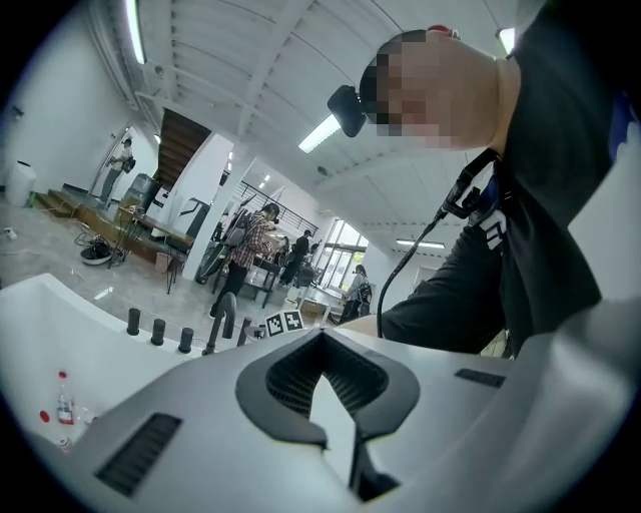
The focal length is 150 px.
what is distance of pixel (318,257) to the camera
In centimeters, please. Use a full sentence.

Measured from the camera, pixel (318,257) is 578.0 centimeters away.

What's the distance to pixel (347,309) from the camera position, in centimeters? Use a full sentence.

The distance between the lens and pixel (347,309) is 282.4 centimeters.

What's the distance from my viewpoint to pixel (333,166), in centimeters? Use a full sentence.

The z-distance from the camera to pixel (333,166) is 259.6 centimeters.

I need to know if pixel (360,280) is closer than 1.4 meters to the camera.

no

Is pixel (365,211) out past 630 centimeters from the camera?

no

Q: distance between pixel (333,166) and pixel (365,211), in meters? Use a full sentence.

The Euclidean distance from pixel (333,166) to pixel (365,211) measures 1.527 meters.

